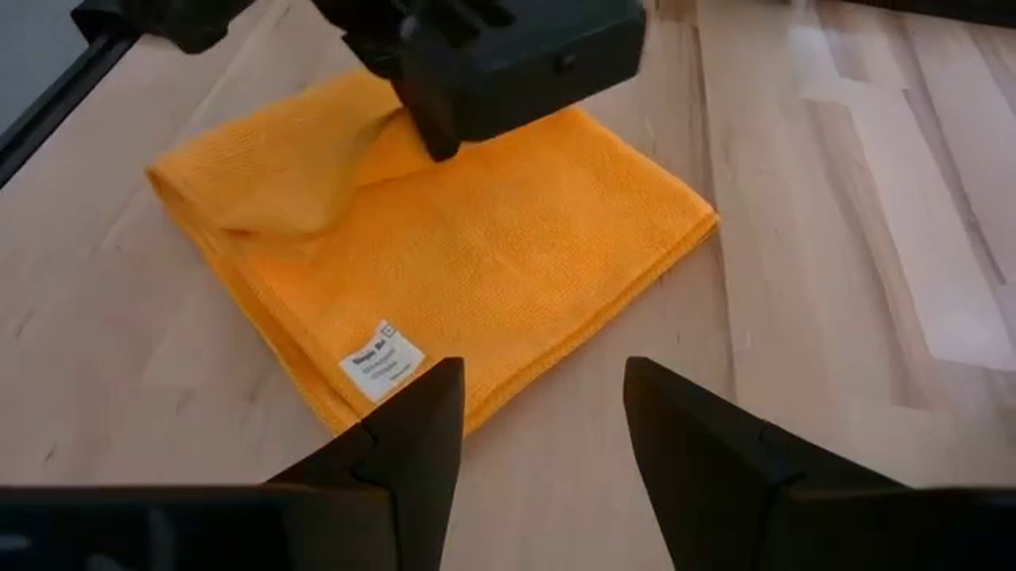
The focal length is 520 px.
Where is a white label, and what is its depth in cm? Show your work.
Location: (386, 362)
Opposite edges: (357, 385), (405, 339)
Span in pixels = √((405 − 357)² + (385 − 339)²) = 66 px
Real span ≈ 2.5 cm
Depth = focal length × real span ÷ span in pixels = 520 × 2.5 ÷ 66 = 19.7 cm
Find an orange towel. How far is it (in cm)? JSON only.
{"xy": [492, 248], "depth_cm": 23.0}
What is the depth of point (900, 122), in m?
0.32
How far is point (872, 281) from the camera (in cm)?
24.8
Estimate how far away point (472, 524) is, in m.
0.17
